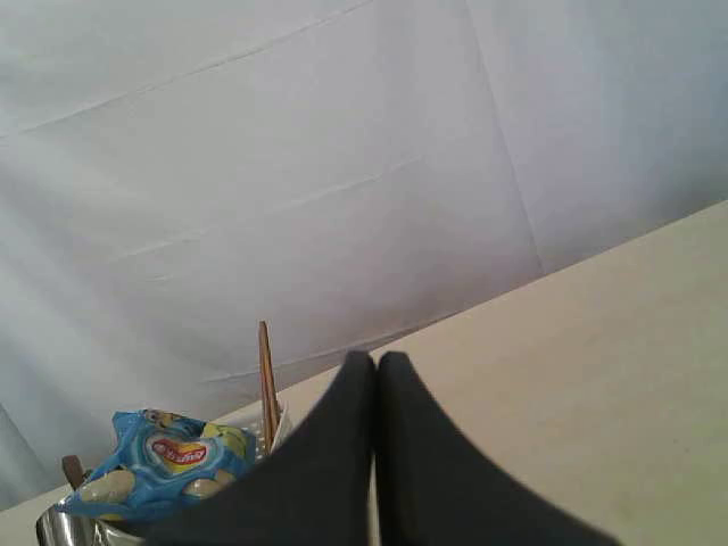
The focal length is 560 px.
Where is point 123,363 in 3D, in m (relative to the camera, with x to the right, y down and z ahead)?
(-0.445, 0.208, 1.051)

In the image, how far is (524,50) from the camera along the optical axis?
826mm

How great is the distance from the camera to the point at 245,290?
0.998 meters

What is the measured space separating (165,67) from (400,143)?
0.378 meters

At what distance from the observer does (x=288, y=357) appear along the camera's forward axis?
103.9cm

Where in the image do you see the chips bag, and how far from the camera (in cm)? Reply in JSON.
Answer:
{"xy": [160, 466], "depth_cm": 46.5}

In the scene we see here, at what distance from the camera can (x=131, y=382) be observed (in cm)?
106.5

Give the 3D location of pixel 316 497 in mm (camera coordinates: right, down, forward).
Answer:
(-5, 28, 63)

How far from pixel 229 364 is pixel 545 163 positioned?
66.1cm

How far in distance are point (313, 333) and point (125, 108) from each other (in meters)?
0.487

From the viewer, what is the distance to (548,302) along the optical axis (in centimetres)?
61.8

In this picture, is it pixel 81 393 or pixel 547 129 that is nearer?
pixel 547 129

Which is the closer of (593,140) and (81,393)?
(593,140)

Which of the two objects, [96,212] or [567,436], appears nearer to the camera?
[567,436]

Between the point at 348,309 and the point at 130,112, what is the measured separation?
0.482 metres

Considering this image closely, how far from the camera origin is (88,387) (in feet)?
3.481

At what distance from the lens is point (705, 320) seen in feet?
1.560

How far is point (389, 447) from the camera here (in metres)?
0.090
